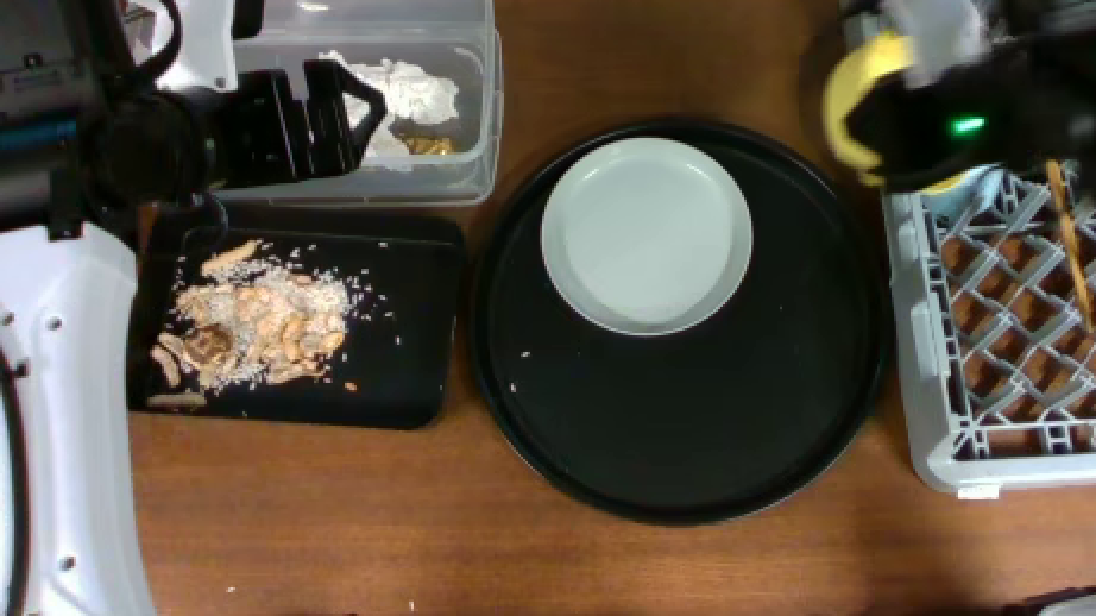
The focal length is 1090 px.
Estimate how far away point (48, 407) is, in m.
0.415
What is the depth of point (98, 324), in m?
0.445
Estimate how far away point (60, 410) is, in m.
0.416
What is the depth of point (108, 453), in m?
0.432
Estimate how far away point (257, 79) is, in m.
0.604
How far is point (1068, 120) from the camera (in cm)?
46.8
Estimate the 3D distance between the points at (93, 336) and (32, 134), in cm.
9.0
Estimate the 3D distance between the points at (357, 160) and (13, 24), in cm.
19.1
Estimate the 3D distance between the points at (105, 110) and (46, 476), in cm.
16.5
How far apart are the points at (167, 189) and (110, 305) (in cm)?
12.1
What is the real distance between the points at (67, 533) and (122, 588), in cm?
3.1
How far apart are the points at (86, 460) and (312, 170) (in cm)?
24.2
